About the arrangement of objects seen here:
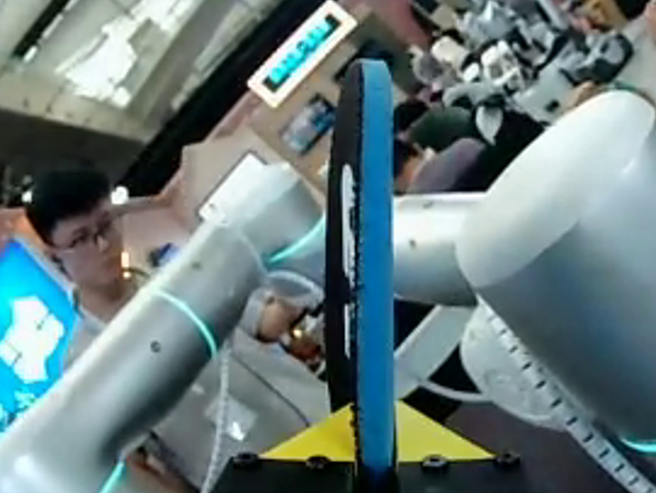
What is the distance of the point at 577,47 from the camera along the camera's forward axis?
4.04 meters

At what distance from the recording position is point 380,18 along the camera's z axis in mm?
6504

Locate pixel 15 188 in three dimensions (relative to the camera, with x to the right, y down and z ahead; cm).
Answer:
(-412.8, -69.8, 580.3)

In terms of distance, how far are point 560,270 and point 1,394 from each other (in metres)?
1.69

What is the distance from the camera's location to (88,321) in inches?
41.13

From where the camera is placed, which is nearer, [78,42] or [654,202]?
[654,202]

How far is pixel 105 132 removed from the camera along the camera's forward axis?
22.377ft

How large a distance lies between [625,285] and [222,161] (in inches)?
299.50

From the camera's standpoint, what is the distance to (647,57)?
325.5 centimetres

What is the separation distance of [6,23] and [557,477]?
6.33 meters

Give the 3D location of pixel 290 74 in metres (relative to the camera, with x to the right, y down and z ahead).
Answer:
(-0.569, -2.457, 7.032)

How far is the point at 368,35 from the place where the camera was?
6.63 metres

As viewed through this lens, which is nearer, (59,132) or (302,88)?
(59,132)

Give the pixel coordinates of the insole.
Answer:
(363, 231)

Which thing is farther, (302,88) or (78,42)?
(302,88)

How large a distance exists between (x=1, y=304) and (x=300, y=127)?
6.11 m

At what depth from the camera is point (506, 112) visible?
269.5 cm

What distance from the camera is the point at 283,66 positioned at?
7.03m
